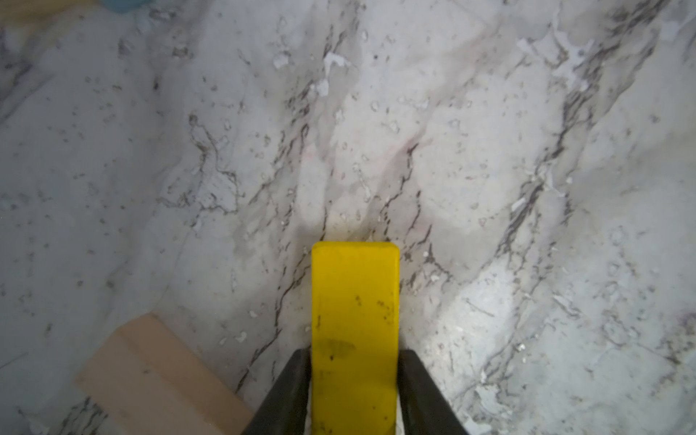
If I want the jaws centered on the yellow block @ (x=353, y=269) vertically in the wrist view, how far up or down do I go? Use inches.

Up by 1.6 inches

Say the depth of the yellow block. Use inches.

3.1 inches

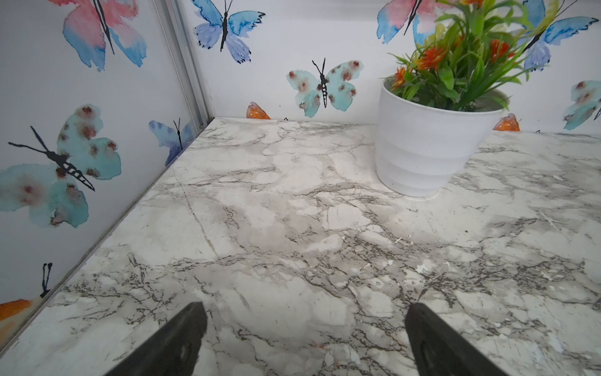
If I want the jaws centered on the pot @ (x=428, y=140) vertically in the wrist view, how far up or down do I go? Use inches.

Up by 1.3 inches

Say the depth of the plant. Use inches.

7.5 inches

